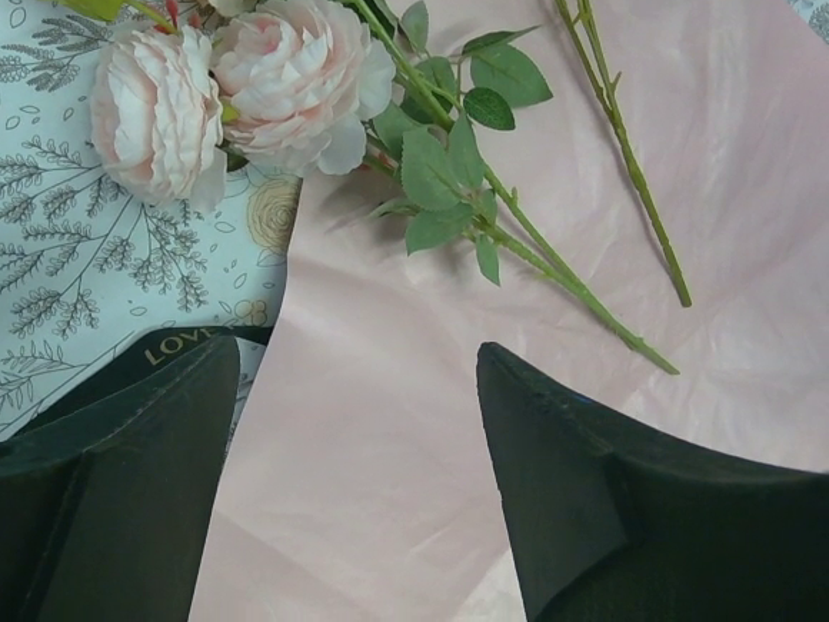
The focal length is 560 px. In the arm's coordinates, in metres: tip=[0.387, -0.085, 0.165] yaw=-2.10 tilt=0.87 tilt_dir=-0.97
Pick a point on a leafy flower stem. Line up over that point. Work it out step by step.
Leafy flower stem: at (605, 85)
Going straight down, the gripper lands at: (226, 289)
Offset right in the picture ≈ 0.240 m
Offset up in the picture ≈ 0.122 m
Picture right, in the arm's axes = (cos(yaw), sin(yaw)) = (cos(-2.10), sin(-2.10)) = (-0.505, -0.863)
Picture up, in the arm's axes = (-sin(yaw), cos(yaw)) = (0.863, -0.505)
Move = offset right × picture right + offset up × picture up = 0.240 × (-0.505, -0.863) + 0.122 × (0.863, -0.505) = (-0.016, -0.269) m
New position = tip + move = (0.387, -0.085) + (-0.016, -0.269) = (0.371, -0.354) m
Length of the move = √((-0.016)² + (-0.269)²) = 0.269 m
Lined up already (within 0.02 m)? 0.269 ≥ 0.02, so no
